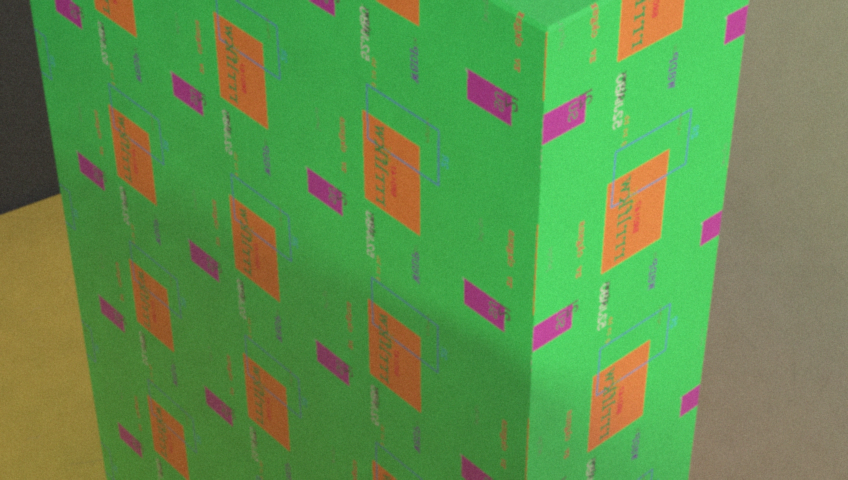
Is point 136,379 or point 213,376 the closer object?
point 213,376

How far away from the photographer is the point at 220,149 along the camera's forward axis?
435 mm

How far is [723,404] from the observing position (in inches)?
31.46

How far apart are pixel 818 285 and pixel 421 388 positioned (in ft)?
1.106

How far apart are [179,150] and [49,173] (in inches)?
12.34

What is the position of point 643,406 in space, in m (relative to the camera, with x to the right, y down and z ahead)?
(0.050, 0.038, 0.413)

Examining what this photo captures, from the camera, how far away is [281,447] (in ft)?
1.577

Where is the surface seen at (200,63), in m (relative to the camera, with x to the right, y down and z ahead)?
(-0.052, -0.041, 0.424)

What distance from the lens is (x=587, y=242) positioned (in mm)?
364

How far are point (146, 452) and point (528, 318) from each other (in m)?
0.224

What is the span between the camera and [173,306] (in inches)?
19.48

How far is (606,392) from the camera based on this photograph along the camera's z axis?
398 millimetres

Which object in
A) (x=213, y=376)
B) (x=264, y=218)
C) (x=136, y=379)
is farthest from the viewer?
(x=136, y=379)

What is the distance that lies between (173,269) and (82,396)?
0.629 feet

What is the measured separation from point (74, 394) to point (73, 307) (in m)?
0.048

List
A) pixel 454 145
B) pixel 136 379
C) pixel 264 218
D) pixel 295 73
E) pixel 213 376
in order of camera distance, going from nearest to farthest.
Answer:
pixel 454 145, pixel 295 73, pixel 264 218, pixel 213 376, pixel 136 379

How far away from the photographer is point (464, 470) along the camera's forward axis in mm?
412

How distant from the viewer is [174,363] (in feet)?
1.676

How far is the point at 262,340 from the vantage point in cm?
46.2

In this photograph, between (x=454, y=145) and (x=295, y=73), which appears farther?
(x=295, y=73)

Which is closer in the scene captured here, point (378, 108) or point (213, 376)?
point (378, 108)

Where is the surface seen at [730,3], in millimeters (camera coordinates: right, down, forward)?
(60, -46, 358)

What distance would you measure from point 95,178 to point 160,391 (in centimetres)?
6.9
